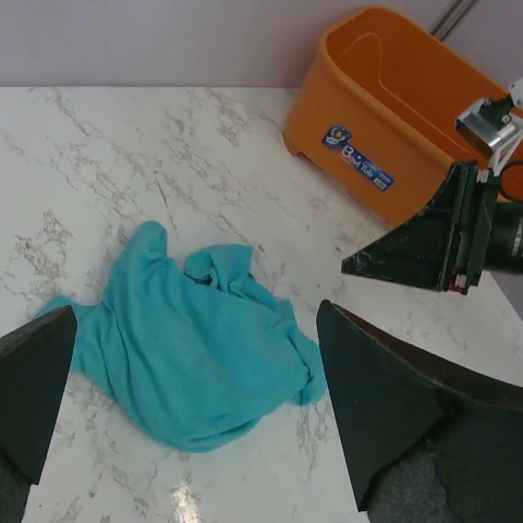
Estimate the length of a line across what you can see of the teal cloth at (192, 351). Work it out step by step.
Actual size: about 23.2 cm
Opposite edges: (123, 252), (247, 430)
Size in pixels = sqrt((247 - 123)^2 + (430 - 252)^2) = 217 px
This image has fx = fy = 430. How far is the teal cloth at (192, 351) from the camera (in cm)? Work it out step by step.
Depth = focal length * actual size / size in pixels = 430 * 23.2 / 217 = 46.0 cm
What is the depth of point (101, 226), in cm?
53.4
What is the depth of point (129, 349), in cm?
43.3
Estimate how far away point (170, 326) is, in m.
0.451
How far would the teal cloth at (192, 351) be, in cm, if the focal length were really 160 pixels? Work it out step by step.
Depth = focal length * actual size / size in pixels = 160 * 23.2 / 217 = 17.1 cm
